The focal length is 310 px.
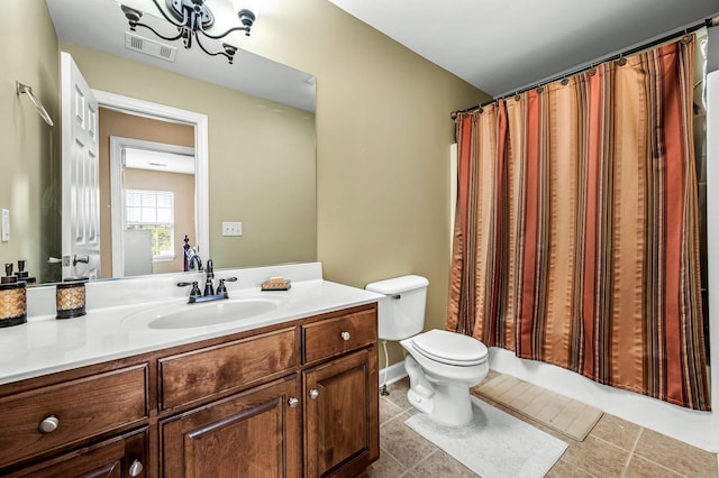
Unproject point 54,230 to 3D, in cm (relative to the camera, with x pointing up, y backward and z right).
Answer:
(3, -108, -106)

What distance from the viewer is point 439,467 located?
142 centimetres

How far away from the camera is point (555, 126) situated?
198 centimetres

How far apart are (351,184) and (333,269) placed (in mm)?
528

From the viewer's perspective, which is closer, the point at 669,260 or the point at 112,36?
the point at 112,36

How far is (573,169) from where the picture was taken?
1.92 m

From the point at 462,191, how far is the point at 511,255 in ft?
2.04

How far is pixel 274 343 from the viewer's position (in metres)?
1.00

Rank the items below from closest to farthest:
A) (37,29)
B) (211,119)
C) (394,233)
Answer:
(37,29)
(211,119)
(394,233)

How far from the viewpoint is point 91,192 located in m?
1.17

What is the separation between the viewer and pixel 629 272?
5.61ft

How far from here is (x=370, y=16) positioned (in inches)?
74.5

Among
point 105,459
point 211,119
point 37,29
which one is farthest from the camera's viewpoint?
point 211,119

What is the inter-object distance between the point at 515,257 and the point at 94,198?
2.31m

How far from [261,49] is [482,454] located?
2.26 m

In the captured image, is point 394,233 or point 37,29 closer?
point 37,29

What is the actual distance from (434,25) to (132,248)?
2.08 metres

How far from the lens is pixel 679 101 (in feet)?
5.10

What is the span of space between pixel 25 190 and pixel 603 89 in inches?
106

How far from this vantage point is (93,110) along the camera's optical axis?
45.8 inches

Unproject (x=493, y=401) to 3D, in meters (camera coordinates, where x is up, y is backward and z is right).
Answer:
(-1.01, -1.94, 0.84)

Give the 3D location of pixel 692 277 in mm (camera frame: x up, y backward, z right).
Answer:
(-188, -1506, 1615)
